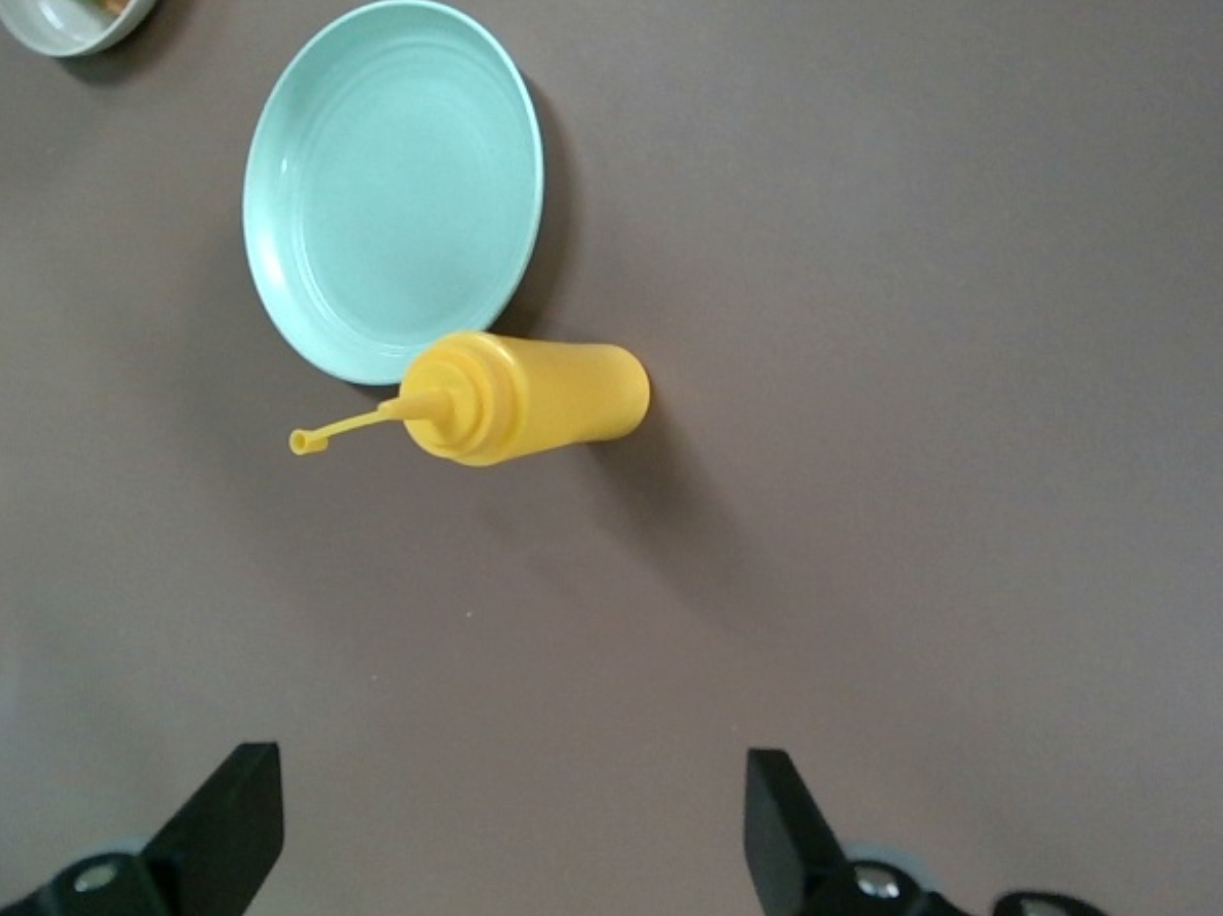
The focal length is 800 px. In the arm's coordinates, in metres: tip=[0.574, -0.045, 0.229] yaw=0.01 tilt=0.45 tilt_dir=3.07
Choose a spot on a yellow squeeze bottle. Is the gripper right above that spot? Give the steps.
Yellow squeeze bottle: pixel (482, 400)
Going straight down, the gripper lands at: (757, 567)
Gap right in the picture ≈ -0.058 m
Gap up in the picture ≈ 0.077 m
Picture right, in the arm's axes = (cos(yaw), sin(yaw)) = (cos(0.01), sin(0.01)) = (1.000, 0.010)
Picture up, in the arm's axes = (-sin(yaw), cos(yaw)) = (-0.010, 1.000)
Move = gap right × picture right + gap up × picture up = -0.058 × (1.000, 0.010) + 0.077 × (-0.010, 1.000) = (-0.059, 0.076) m
Goal = tip + move = (0.574, -0.045) + (-0.059, 0.076) = (0.515, 0.031) m
Length of the move = √((-0.059)² + 0.076²) = 0.096 m
Lined up (within 0.02 m)? 0.096 ≥ 0.02, so no
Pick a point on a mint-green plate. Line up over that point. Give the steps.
Mint-green plate: pixel (396, 156)
Going straight down, the gripper lands at: (757, 567)
Gap right in the picture ≈ -0.200 m
Gap up in the picture ≈ 0.215 m
Picture right, in the arm's axes = (cos(yaw), sin(yaw)) = (cos(0.01), sin(0.01)) = (1.000, 0.010)
Picture up, in the arm's axes = (-sin(yaw), cos(yaw)) = (-0.010, 1.000)
Move = gap right × picture right + gap up × picture up = -0.200 × (1.000, 0.010) + 0.215 × (-0.010, 1.000) = (-0.202, 0.213) m
Goal = tip + move = (0.574, -0.045) + (-0.202, 0.213) = (0.372, 0.168) m
Length of the move = √((-0.202)² + 0.213²) = 0.294 m
Already lined up (within 0.02 m)? 0.294 ≥ 0.02, so no
